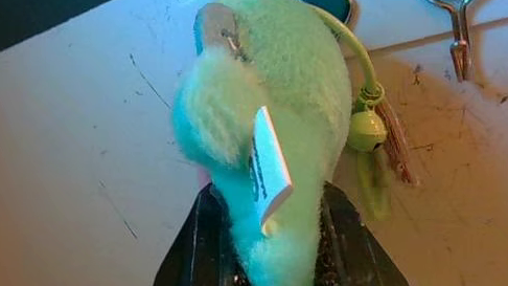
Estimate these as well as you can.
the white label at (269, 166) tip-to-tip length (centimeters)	1.9
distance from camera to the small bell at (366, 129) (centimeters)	14.4
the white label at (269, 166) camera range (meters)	0.071
